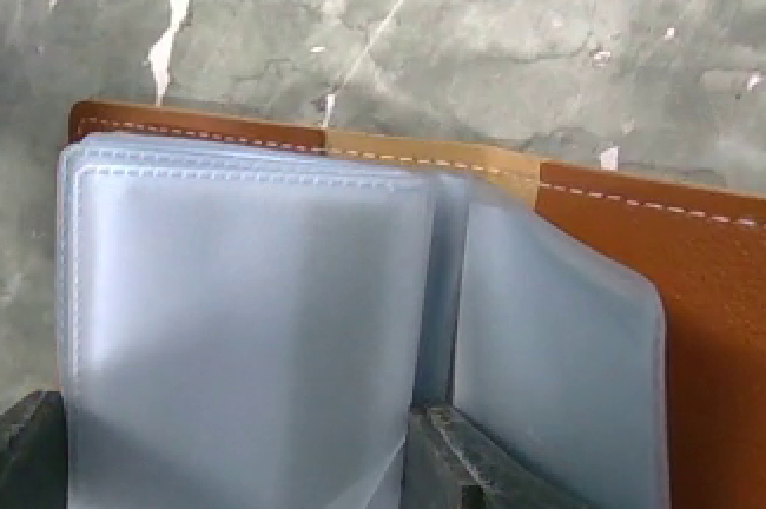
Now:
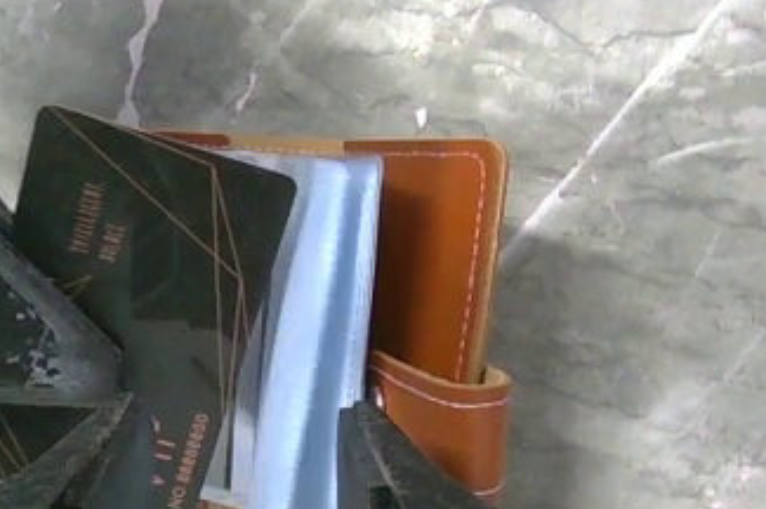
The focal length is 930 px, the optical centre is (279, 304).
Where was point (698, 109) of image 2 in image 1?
out of view
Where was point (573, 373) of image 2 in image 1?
out of view
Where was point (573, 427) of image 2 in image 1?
out of view
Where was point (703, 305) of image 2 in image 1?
out of view
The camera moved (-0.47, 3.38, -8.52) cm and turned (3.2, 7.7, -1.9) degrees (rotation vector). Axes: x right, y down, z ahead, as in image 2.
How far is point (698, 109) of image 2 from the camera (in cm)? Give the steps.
Same point in image 1: out of view, so can't triangulate
Depth ≈ 19.8 cm
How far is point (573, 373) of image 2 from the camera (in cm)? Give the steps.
Same point in image 1: out of view, so can't triangulate
Depth ≈ 21.5 cm
